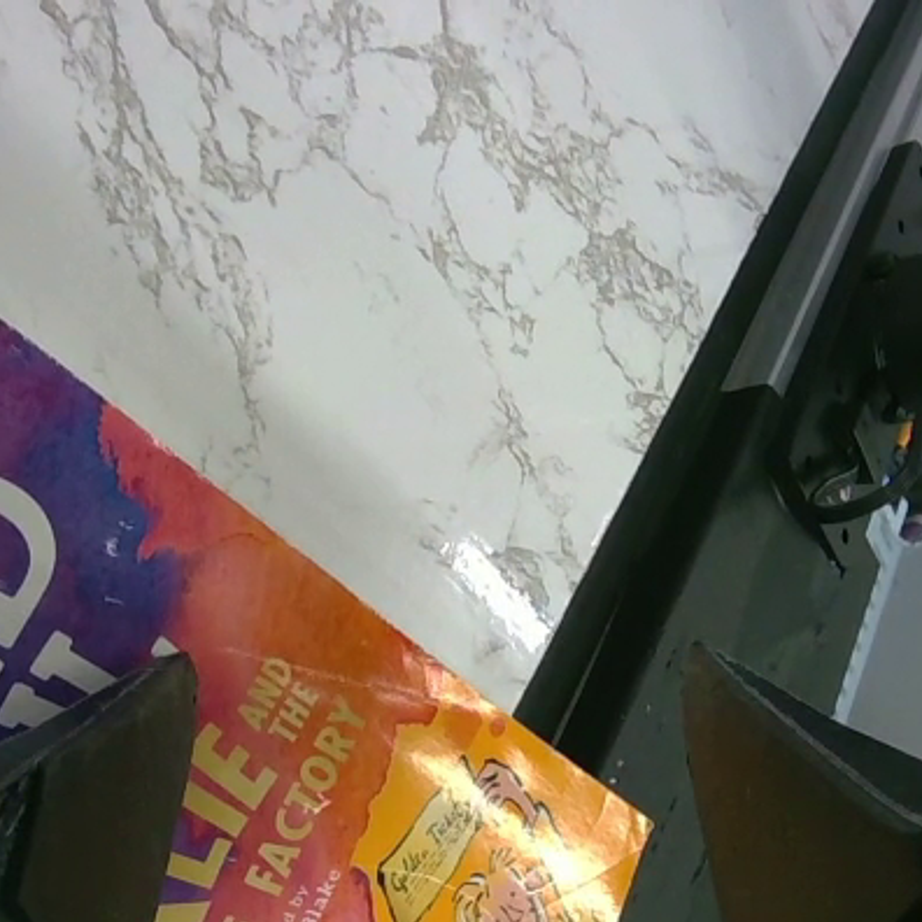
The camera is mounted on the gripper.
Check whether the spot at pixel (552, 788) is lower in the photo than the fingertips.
Yes
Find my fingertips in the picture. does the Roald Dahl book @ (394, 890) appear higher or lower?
Lower
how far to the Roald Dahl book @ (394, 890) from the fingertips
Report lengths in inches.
Approximately 2.3 inches
